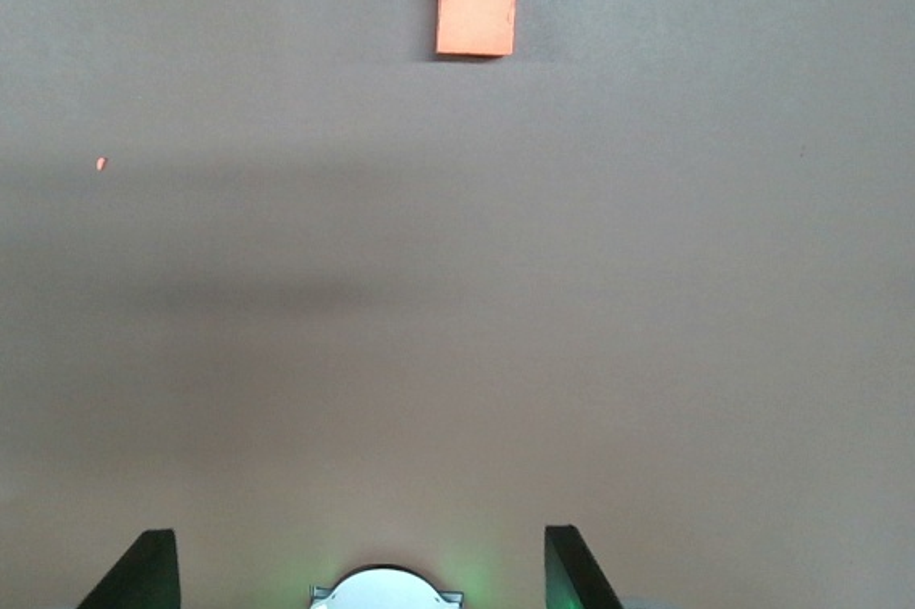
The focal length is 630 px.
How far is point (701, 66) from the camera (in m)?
0.54
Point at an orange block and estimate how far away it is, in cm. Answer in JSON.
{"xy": [477, 12], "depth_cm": 50.9}
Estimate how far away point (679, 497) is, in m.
0.69
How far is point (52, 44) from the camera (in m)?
0.56
